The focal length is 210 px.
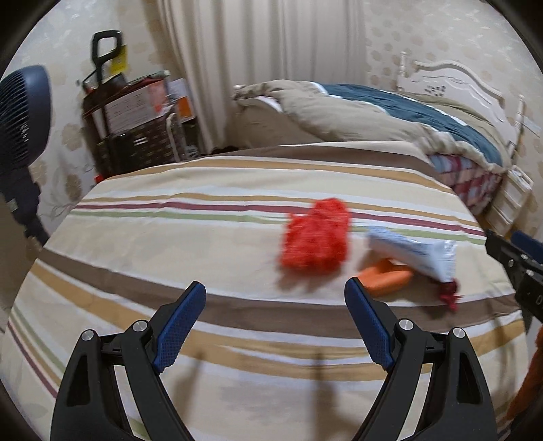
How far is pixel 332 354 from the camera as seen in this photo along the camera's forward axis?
5.12 inches

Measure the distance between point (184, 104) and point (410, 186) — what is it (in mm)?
1617

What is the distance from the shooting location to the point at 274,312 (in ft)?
0.522

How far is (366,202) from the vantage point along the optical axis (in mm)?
257

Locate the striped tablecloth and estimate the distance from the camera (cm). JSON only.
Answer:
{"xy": [169, 237], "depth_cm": 22.5}

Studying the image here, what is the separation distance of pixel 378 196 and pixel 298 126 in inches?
16.80

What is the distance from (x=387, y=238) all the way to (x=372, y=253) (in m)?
0.038

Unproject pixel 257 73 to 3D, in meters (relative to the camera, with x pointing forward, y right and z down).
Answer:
(1.477, -0.135, -1.377)

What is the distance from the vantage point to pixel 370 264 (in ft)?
0.615

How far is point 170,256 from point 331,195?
213 mm

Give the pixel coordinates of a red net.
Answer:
(315, 237)

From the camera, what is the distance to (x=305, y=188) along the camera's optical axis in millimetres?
283

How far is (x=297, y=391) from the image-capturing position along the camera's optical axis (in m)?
0.111

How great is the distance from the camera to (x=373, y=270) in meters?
0.169

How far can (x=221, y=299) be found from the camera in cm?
16.9

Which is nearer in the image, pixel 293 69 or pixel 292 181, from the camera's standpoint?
pixel 292 181

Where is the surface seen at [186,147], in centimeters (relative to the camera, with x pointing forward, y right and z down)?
(156.7, -73.3, -68.2)

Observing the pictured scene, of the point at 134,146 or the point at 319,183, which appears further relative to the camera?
the point at 134,146

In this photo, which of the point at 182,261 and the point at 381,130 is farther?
the point at 381,130
